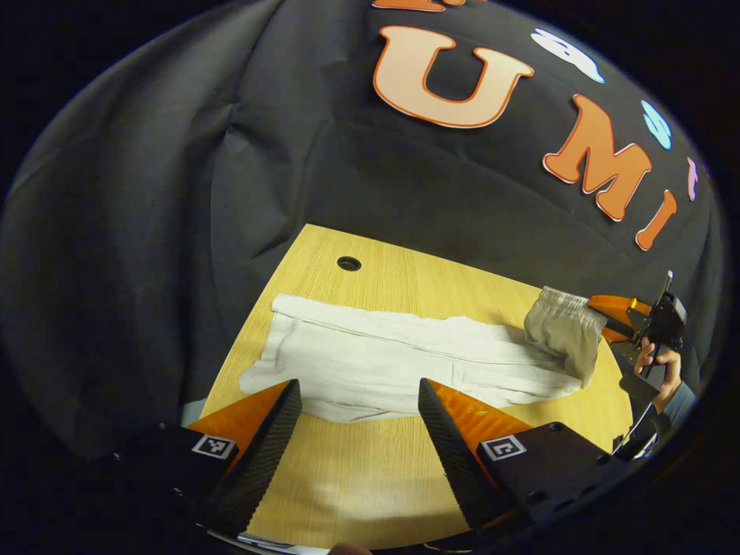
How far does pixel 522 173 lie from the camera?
0.452m

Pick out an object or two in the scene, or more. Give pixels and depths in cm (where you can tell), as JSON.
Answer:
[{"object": "wooden table", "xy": [361, 478]}, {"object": "black booth cloth", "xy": [176, 231], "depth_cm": 40.3}]

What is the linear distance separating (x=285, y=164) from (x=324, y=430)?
1.856 ft

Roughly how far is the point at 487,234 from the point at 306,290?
0.498 metres

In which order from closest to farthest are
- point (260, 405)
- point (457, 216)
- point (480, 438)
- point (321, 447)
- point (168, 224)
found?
point (480, 438), point (260, 405), point (321, 447), point (168, 224), point (457, 216)

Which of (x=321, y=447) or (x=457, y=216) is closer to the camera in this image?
(x=321, y=447)

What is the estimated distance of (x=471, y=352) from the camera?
430 mm

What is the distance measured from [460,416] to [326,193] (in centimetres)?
62.0

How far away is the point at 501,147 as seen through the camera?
422 mm

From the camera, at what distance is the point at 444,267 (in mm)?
688

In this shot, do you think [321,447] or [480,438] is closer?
[480,438]

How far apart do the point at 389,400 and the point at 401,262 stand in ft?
1.390

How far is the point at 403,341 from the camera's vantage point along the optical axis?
41.3cm

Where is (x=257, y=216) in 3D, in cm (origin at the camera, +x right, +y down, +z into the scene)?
(-26.0, -16.1, 51.3)

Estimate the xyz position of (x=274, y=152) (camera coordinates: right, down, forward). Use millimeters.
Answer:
(-203, -309, 440)

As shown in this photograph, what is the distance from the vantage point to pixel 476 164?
474 millimetres

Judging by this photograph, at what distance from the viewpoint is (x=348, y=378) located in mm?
324

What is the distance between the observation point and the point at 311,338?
1.219 ft
